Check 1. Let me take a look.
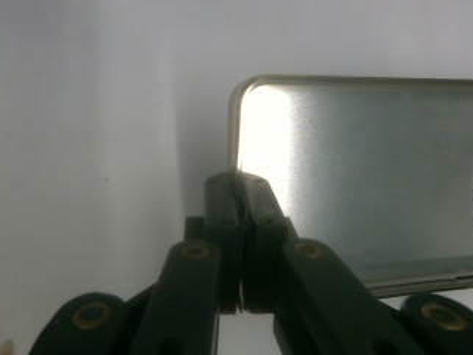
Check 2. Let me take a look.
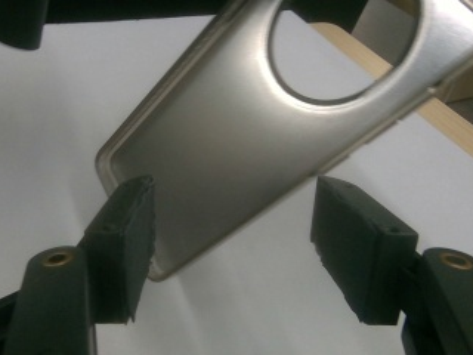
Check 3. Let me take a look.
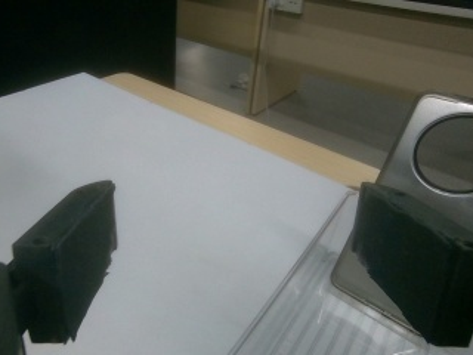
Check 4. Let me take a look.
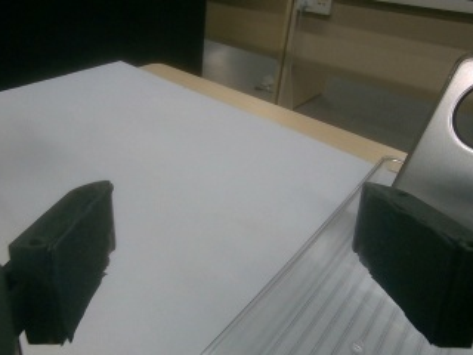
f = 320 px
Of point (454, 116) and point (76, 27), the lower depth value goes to point (454, 116).
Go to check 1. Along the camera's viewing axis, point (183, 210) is 5 in out.
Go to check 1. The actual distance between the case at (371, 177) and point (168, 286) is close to 3 in.
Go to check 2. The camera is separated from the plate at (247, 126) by 6 in.
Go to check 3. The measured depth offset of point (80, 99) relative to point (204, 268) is 9 in.
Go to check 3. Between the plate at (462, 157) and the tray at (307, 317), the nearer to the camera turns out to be the tray.
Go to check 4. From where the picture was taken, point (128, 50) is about 54 in away.
